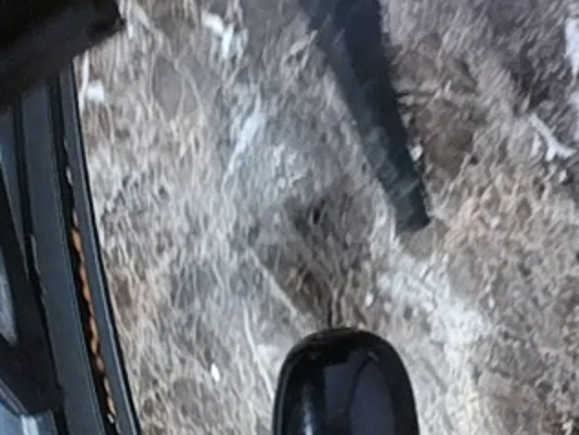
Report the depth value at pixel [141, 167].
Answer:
About 25.7 cm
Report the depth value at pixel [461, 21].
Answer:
About 20.4 cm
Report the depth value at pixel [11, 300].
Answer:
About 13.4 cm
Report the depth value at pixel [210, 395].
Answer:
About 21.9 cm
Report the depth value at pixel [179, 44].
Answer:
About 26.3 cm
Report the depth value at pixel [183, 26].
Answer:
About 26.5 cm
